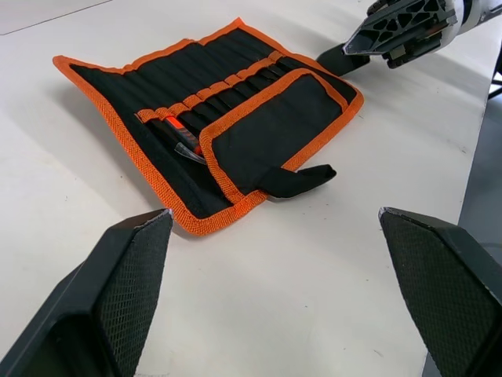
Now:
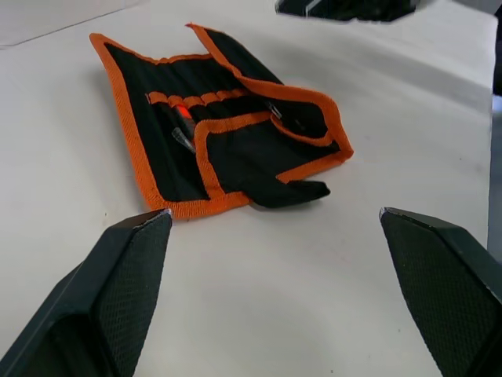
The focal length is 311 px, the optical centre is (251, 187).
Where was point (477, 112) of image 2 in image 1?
[472, 97]
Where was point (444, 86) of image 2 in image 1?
[443, 73]
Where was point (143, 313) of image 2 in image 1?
on the gripper
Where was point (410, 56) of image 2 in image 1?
hidden
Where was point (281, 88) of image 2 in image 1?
moved
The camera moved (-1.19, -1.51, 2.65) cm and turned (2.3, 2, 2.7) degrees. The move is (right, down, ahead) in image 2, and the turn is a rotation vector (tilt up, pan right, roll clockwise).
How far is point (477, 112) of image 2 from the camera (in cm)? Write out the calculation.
Same point in image 1: (472, 97)
Lens distortion: small
Without the rotation = (472, 97) rotated by (-2.3, -2, -2.7) degrees = (450, 103)
Parallax in x = 450 - 477 = -27 px
Pixels from centre = 450 - 251 = 199 px
Depth = (focal length * move right - pixels from centre * move ahead) / parallax = (311 * (-1.19) - 199 * 2.65) / (-27) = (-370.09 - 527.35) / (-27) = -897.44 / (-27) = 33.2 cm
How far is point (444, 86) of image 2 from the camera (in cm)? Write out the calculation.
Same point in image 1: (443, 73)
Lens distortion: small
Without the rotation = (443, 73) rotated by (-2.3, -2, -2.7) degrees = (421, 81)
Parallax in x = 421 - 444 = -23 px
Pixels from centre = 421 - 251 = 170 px
Depth = (focal length * move right - pixels from centre * move ahead) / parallax = (311 * (-1.19) - 170 * 2.65) / (-23) = (-370.09 - 450.5) / (-23) = -820.59 / (-23) = 35.7 cm
